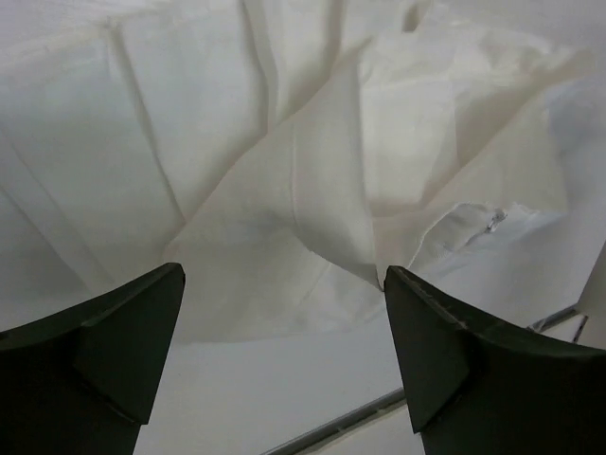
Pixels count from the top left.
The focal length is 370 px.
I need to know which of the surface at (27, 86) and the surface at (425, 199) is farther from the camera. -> The surface at (425, 199)
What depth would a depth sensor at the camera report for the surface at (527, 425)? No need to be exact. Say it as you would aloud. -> Sixty-two millimetres
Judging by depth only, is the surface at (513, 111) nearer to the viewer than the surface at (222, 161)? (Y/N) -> N
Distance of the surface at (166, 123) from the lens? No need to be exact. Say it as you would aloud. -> One hundred eighty-eight millimetres
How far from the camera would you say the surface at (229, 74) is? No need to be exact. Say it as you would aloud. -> One hundred ninety-four millimetres
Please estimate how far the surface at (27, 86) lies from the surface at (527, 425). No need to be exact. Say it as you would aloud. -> Two hundred millimetres
